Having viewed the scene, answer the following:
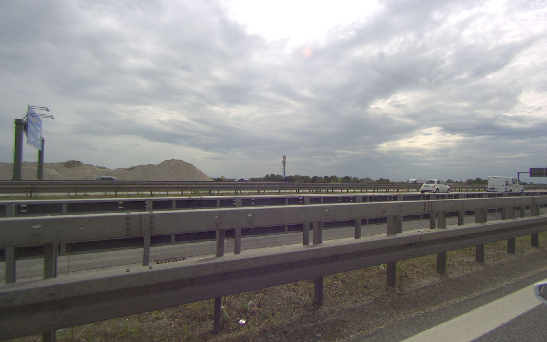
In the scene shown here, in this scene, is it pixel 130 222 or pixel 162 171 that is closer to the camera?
pixel 130 222

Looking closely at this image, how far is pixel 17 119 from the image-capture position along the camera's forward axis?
29.1 metres

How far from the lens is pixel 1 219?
2987mm

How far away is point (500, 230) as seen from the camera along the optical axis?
513 centimetres

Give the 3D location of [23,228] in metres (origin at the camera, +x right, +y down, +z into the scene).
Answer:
(-6.34, 1.35, 7.05)

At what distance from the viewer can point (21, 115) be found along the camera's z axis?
30707 mm

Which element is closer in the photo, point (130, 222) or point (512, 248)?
point (512, 248)

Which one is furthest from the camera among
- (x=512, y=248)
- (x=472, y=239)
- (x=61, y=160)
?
(x=61, y=160)

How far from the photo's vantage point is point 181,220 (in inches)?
350

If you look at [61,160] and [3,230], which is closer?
[3,230]

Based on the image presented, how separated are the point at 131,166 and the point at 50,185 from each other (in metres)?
66.1

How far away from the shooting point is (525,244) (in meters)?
6.64

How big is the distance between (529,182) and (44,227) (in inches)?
2853

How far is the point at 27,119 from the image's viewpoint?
101 feet

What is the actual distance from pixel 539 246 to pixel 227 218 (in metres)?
8.15

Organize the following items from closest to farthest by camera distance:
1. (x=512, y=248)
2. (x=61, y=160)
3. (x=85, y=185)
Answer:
(x=512, y=248), (x=85, y=185), (x=61, y=160)

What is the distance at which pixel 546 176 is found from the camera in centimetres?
4077

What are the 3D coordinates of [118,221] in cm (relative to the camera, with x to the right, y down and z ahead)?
(-460, 137, 823)

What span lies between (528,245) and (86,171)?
8080 centimetres

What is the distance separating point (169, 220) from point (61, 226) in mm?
2697

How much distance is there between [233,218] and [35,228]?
17.1 ft

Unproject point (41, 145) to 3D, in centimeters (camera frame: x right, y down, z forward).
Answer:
(-3528, -405, 4227)

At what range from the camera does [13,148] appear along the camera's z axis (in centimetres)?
2894
